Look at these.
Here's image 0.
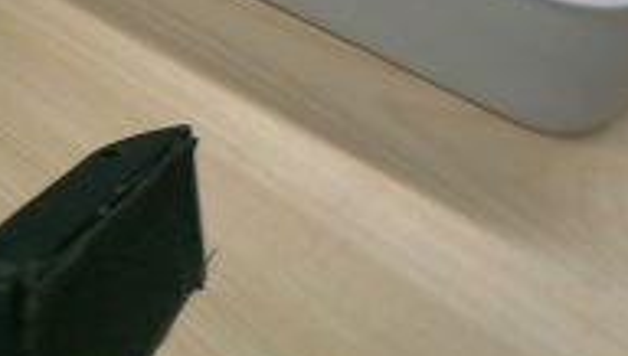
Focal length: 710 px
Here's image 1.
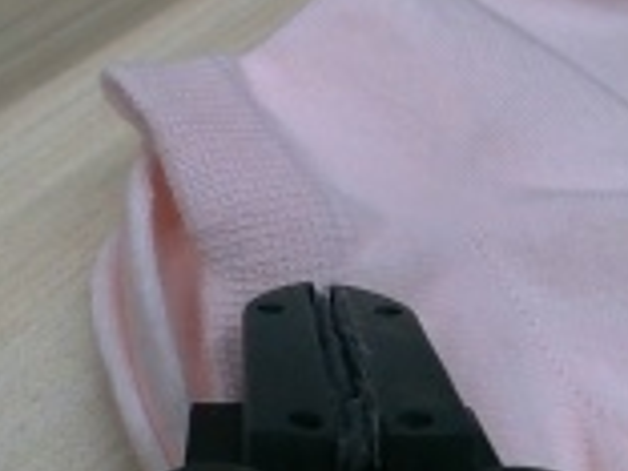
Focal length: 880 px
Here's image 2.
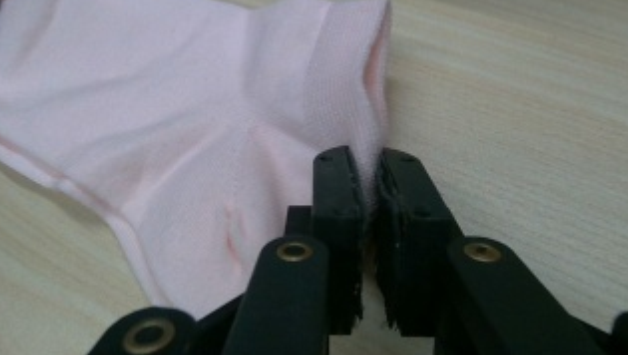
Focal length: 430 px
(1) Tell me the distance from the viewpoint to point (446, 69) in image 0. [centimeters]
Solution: I'd say 25.1cm.
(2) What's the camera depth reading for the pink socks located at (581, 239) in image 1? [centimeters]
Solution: Maybe 11.4cm.
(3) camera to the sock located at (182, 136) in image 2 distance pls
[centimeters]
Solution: Looks like 11.8cm.
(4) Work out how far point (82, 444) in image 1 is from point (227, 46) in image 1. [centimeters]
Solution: Estimated: 8.4cm.
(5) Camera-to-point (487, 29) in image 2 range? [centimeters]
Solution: Somewhere near 13.8cm.
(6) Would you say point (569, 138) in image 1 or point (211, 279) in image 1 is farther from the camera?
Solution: My answer is point (569, 138) in image 1.
